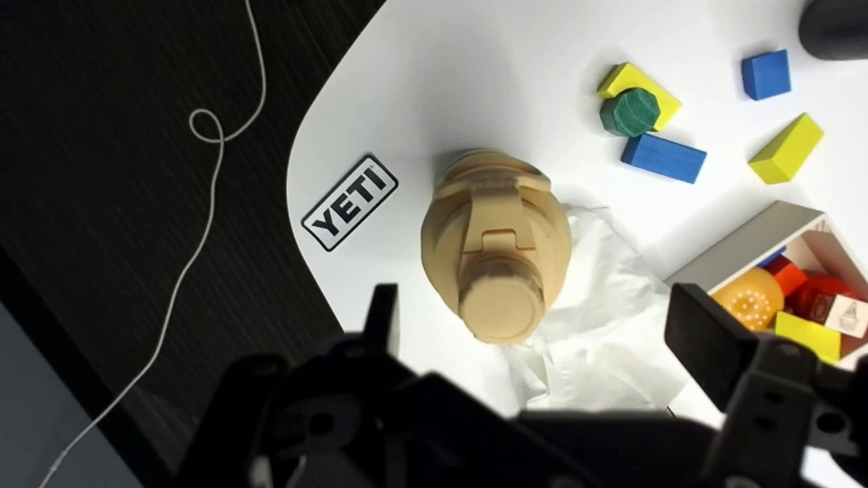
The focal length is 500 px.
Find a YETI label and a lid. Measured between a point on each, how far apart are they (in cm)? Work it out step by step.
YETI label: pixel (350, 201), depth ≈ 48.7 cm
Lid: pixel (503, 308), depth ≈ 22.0 cm
Gap across the image ≈ 13.5 cm
Depth gap = 48.7 - 22.0 = 26.7 cm
Distance = sqrt(gap across the image^2 + depth gap^2) = sqrt(13.5^2 + 26.7^2) = 29.9 cm
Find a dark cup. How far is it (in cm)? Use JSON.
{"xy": [841, 30], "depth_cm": 38.6}
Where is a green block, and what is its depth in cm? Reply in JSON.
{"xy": [631, 112], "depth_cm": 41.6}
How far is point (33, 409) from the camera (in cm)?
124.2
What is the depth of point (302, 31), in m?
1.170
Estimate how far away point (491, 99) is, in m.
0.455
